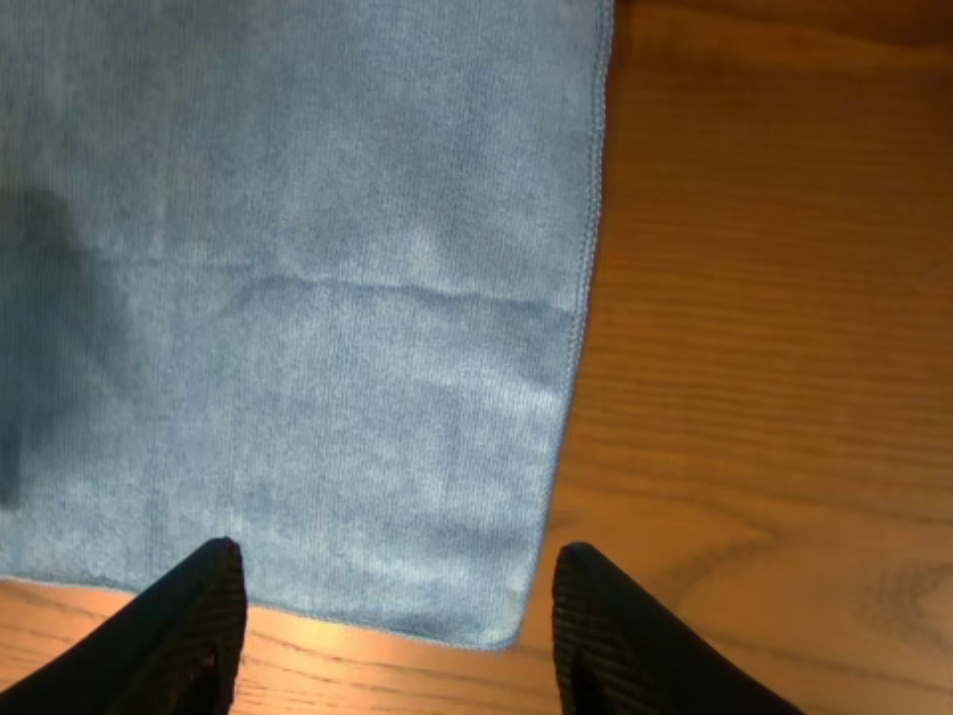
Distance the end effector must still advance to draw even with the cloth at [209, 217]?
(A) 18.3 cm
(B) 12.7 cm
(C) 6.2 cm
(D) 8.9 cm
-> (A)
State whether the cloth appears left or right of the gripper.
(A) right
(B) left
-> (B)
